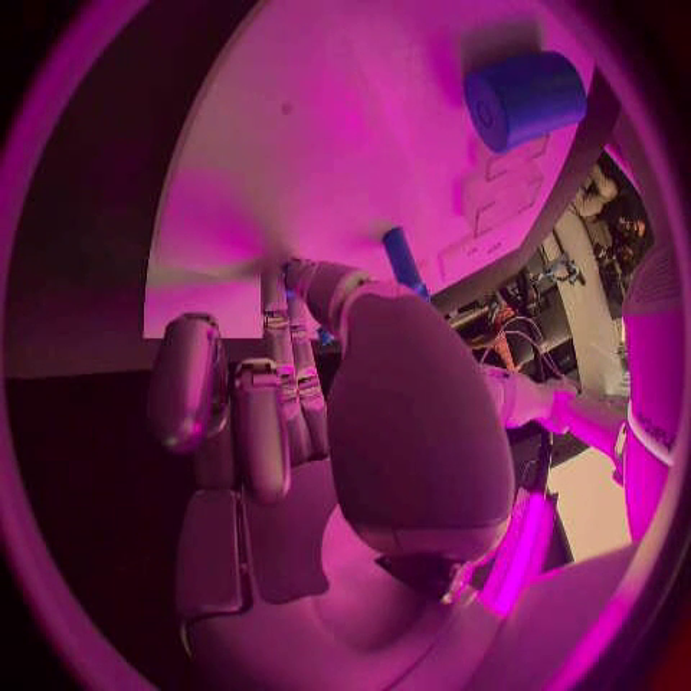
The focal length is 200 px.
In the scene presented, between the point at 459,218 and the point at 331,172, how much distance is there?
0.13 meters

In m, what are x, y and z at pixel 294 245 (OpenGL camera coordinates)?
(-0.029, 0.049, -0.113)

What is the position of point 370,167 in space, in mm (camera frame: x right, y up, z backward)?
(15, 71, -82)

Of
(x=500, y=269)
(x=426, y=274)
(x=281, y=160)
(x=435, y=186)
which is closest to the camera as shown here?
(x=281, y=160)

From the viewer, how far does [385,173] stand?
8.7cm

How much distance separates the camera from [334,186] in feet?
0.28

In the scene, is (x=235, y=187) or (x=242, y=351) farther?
(x=242, y=351)

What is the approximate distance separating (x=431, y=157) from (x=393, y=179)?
0.03 m

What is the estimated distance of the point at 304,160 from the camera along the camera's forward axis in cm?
6.8

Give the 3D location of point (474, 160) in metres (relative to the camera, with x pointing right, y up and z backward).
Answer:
(0.087, 0.096, -0.087)

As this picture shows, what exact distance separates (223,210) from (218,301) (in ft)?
0.26

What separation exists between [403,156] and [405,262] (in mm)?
52

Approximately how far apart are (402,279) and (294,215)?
7.1cm

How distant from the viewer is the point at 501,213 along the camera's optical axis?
0.389 ft

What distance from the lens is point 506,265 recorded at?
345mm

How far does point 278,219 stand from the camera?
0.09m

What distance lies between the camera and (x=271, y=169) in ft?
0.22

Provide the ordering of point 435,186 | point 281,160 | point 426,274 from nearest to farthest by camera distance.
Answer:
point 281,160
point 435,186
point 426,274

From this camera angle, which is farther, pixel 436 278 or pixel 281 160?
pixel 436 278

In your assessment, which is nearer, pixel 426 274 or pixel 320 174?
pixel 320 174

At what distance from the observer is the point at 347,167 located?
0.08 meters

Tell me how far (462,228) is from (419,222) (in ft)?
0.21

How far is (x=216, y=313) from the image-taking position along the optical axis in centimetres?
14.8
